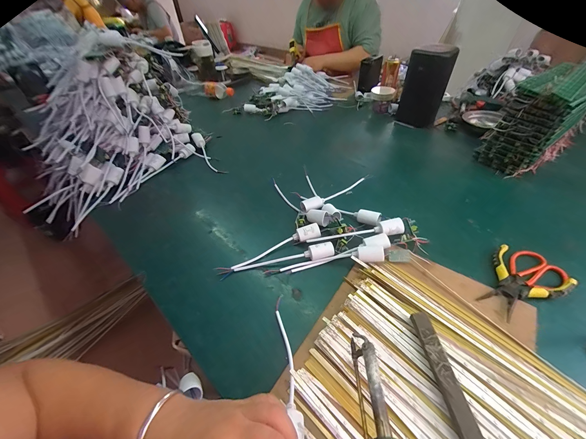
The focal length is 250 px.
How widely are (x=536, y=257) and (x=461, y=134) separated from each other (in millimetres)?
464

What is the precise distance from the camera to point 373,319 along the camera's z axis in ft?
1.148

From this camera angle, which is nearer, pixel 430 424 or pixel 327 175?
pixel 430 424

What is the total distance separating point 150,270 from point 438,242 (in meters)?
0.549

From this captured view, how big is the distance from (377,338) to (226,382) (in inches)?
8.34

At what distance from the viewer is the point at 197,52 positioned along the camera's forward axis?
1133mm

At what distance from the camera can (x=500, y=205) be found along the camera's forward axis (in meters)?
0.541

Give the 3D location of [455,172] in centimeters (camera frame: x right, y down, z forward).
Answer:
(41.6, -12.0, 63.3)

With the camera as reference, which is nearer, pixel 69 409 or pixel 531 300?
pixel 69 409

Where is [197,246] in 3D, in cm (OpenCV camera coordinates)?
(-19.3, 5.4, 49.6)

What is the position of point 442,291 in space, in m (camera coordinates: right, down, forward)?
(0.242, 0.117, 0.399)

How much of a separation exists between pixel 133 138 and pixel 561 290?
0.960 meters

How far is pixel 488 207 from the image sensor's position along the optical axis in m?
0.539

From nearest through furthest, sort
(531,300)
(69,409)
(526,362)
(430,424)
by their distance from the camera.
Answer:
(69,409) < (430,424) < (526,362) < (531,300)

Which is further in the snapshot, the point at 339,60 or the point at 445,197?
the point at 339,60

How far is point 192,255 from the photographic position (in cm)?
47.6

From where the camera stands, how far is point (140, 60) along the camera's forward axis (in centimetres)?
70.7

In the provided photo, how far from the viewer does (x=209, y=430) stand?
0.209m

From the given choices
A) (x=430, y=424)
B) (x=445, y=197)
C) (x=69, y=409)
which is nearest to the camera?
(x=69, y=409)

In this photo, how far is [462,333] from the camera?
1.094 ft

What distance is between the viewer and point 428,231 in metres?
0.503

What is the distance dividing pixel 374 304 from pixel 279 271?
0.167 m

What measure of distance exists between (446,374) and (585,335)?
0.789 feet
